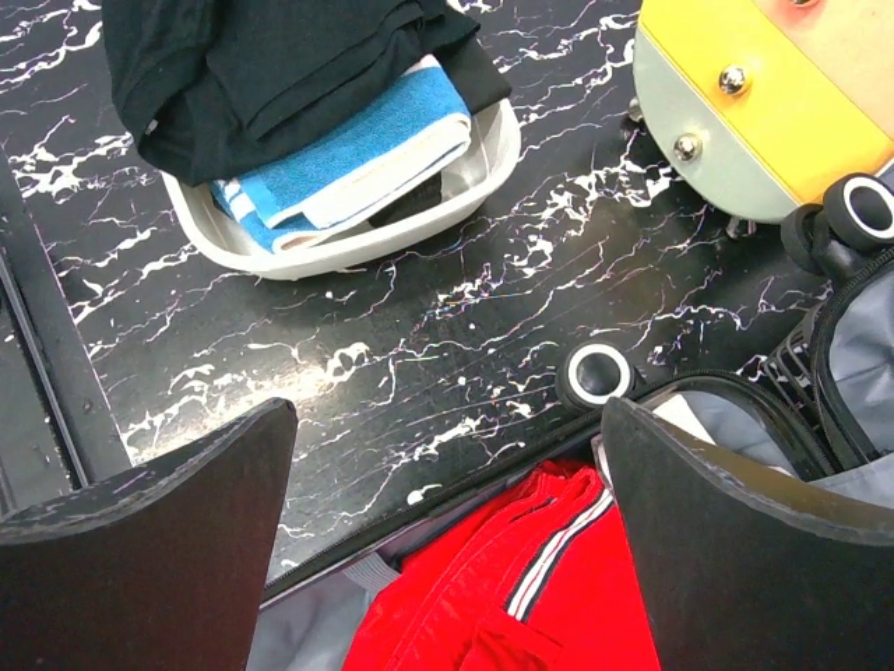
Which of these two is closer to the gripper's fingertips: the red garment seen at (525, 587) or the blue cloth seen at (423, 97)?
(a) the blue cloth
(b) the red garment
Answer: (b)
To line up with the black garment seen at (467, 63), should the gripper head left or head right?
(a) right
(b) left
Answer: (a)
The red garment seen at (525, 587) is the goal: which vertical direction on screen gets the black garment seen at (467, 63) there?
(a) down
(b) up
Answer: (a)
